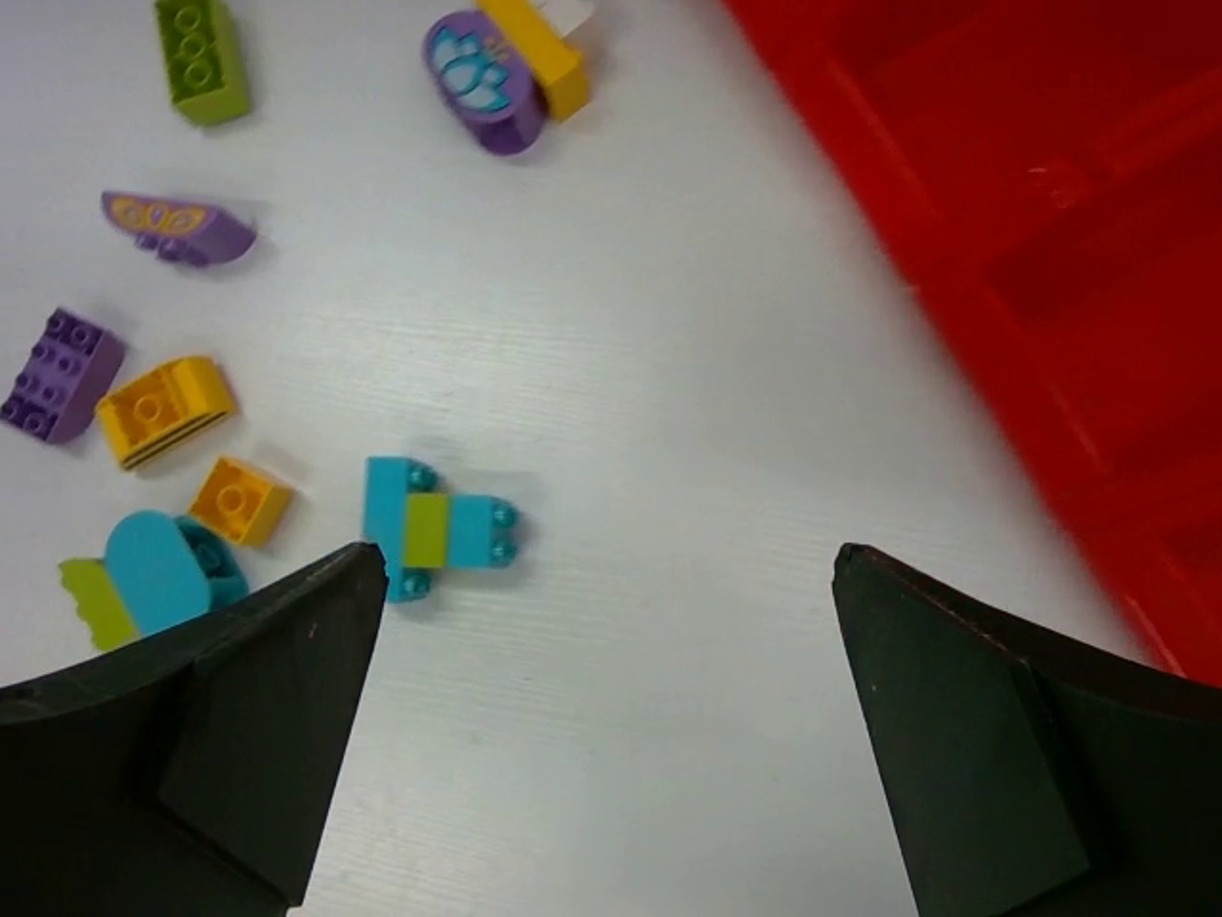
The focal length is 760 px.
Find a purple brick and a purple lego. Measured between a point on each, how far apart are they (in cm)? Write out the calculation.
Purple brick: at (485, 81), depth: about 34.8 cm
Purple lego: at (69, 371), depth: about 35.8 cm
Gap in the image plane: about 24.3 cm
Depth gap = 35.8 - 34.8 = 1.0 cm
Straight-line distance = sqrt(gap in the image plane^2 + depth gap^2) = sqrt(24.3^2 + 1.0^2) = 24.3 cm
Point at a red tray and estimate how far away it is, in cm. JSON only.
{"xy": [1024, 144], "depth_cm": 34.9}
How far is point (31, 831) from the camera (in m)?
0.062
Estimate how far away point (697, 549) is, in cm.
34.0
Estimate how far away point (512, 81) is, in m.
0.347
